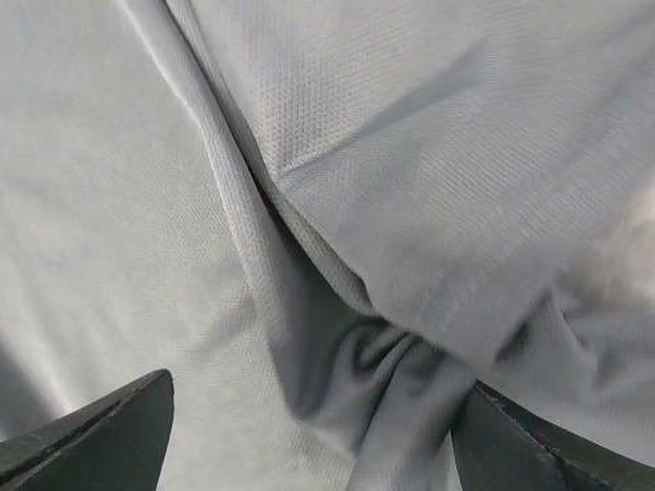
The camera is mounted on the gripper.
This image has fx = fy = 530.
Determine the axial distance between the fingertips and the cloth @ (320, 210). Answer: 1.6 inches
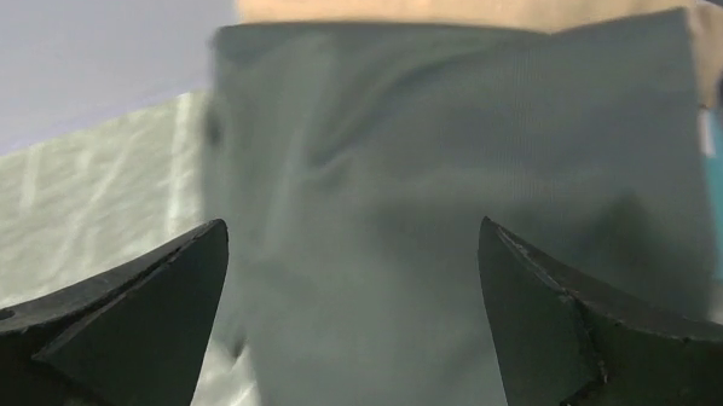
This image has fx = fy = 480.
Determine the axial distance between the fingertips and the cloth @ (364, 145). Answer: 2.6 inches
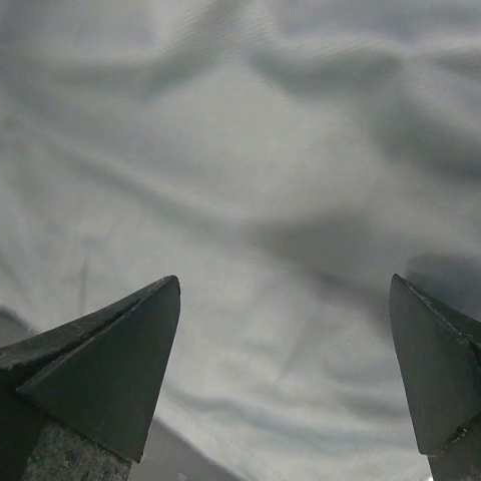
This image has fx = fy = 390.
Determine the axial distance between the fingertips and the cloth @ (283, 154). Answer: 2.0 inches
